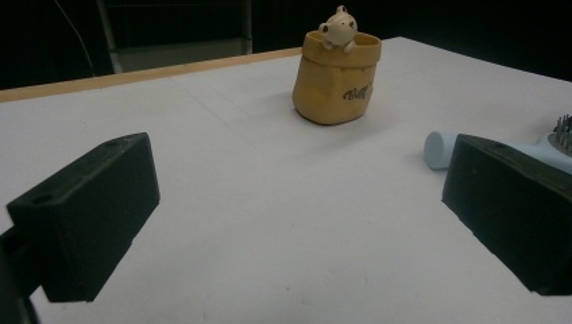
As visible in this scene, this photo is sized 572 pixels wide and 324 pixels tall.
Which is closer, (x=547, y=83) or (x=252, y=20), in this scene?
(x=547, y=83)

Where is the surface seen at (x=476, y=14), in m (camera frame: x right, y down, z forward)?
(0.460, -0.360, 0.703)

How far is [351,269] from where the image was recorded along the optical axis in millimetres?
162

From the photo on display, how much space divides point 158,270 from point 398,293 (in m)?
0.126

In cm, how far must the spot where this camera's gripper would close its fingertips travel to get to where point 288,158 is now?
13.8

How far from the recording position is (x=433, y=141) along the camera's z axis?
0.803 feet

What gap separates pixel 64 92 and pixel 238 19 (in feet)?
5.130

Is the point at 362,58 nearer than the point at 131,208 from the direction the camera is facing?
No

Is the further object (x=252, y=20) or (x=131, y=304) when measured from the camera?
(x=252, y=20)

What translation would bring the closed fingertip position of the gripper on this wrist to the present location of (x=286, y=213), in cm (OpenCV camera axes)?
(-0.5, 3.8, 8.6)

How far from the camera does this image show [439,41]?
79.7 centimetres

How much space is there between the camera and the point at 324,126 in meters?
0.297

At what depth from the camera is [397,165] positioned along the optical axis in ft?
0.817

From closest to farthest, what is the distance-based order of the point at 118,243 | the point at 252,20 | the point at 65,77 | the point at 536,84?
the point at 118,243
the point at 536,84
the point at 65,77
the point at 252,20

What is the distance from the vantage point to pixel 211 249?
0.167 meters

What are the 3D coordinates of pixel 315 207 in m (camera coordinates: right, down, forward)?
(0.019, 0.030, 0.200)

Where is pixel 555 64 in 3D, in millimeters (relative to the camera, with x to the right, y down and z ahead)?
(537, -197, 583)

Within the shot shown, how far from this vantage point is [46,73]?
4.162 feet

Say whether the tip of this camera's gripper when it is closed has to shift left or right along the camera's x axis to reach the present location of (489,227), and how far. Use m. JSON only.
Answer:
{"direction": "right", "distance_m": 0.047}

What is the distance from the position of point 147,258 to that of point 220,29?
1769 mm

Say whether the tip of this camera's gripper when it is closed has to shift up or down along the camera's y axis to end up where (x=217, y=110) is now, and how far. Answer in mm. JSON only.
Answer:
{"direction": "up", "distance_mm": 51}

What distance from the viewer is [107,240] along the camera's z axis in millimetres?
66

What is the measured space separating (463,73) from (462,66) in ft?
0.140

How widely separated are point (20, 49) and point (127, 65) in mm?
407

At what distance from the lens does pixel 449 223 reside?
19.7 cm

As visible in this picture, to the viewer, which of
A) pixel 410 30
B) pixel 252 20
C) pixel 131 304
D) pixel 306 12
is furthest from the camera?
pixel 306 12

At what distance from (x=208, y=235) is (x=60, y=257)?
12.1cm
